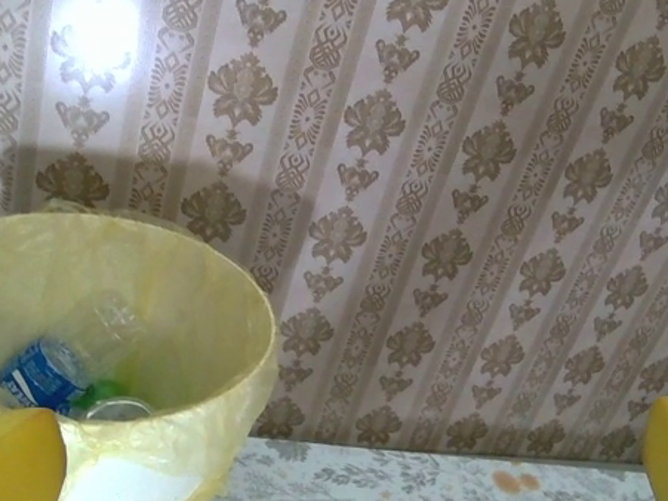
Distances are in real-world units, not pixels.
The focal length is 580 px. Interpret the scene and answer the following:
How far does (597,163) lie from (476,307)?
0.759ft

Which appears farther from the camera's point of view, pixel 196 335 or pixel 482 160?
pixel 482 160

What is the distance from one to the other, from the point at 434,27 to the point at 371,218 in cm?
21.6

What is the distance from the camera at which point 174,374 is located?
56.1cm

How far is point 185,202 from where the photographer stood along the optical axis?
1.985ft

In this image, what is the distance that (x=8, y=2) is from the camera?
1.595 ft

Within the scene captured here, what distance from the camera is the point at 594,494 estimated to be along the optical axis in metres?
0.847

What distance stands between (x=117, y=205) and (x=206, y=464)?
0.314 m

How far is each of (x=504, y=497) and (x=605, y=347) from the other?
25.5 cm

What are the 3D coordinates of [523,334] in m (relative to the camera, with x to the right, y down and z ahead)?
(0.258, 0.113, 0.790)

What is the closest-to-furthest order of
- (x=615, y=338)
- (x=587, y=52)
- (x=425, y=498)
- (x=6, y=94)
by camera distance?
(x=6, y=94) < (x=587, y=52) < (x=425, y=498) < (x=615, y=338)

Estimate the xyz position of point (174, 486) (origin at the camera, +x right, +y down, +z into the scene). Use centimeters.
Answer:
(-10.1, 14.9, 37.1)

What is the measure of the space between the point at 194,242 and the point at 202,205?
91mm

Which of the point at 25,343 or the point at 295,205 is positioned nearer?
the point at 25,343

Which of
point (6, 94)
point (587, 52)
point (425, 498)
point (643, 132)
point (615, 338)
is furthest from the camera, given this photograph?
point (615, 338)

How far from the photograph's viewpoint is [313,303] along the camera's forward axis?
69.6cm

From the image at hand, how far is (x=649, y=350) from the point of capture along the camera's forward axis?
855 mm

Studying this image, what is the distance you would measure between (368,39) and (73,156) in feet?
1.023

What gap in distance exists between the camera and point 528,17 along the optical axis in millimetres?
582

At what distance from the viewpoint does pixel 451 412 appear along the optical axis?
2.723 feet

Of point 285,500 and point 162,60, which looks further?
point 285,500

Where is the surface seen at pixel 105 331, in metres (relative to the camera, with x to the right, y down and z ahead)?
(-0.219, 0.077, 0.559)

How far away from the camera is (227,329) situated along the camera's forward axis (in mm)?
511
